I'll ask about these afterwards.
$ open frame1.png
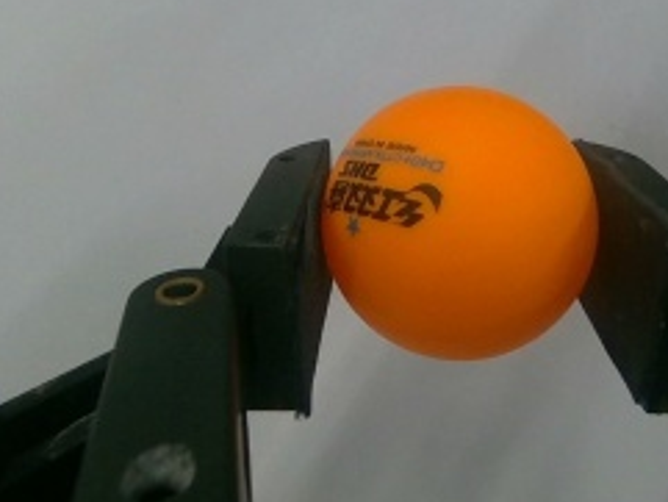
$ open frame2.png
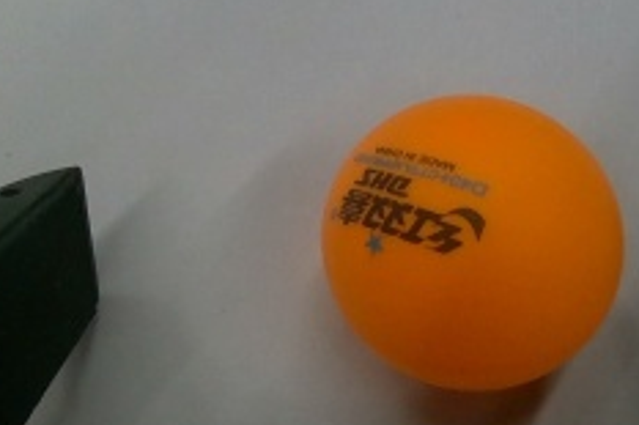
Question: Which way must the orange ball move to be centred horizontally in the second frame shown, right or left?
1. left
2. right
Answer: 1

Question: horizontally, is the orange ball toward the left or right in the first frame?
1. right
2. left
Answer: 1

